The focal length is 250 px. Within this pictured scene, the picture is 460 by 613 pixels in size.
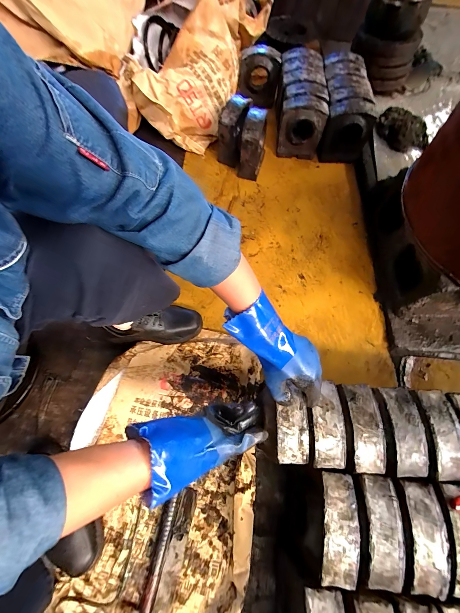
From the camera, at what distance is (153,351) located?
2.148 feet

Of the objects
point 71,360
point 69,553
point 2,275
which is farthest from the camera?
point 71,360

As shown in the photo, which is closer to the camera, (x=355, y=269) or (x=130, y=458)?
(x=130, y=458)

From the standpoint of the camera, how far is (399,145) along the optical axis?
894 mm

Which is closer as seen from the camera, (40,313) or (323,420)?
(40,313)

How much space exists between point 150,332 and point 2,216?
1.499 feet

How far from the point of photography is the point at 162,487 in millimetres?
327

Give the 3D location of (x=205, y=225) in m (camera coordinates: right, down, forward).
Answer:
(-0.028, -0.093, 0.289)

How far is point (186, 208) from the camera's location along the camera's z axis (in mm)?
275

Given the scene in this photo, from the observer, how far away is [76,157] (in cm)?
19.8

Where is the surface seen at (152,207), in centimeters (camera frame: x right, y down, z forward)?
(-7.7, -9.8, 25.0)

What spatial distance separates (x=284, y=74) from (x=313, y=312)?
3.133 ft

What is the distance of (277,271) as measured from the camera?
782 mm

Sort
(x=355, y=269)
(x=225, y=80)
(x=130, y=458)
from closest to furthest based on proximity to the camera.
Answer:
(x=130, y=458) < (x=355, y=269) < (x=225, y=80)

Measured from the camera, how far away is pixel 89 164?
207 millimetres

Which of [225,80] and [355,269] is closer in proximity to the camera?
[355,269]

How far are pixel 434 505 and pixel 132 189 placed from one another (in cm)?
65.3

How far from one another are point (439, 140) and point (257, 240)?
0.484 metres

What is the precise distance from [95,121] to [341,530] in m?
0.629

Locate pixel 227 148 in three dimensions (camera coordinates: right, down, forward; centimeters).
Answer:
(-0.8, -56.9, 90.3)

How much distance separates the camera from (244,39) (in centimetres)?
117.2

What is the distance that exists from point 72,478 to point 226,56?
4.084 ft

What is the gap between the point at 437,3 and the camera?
1.334m
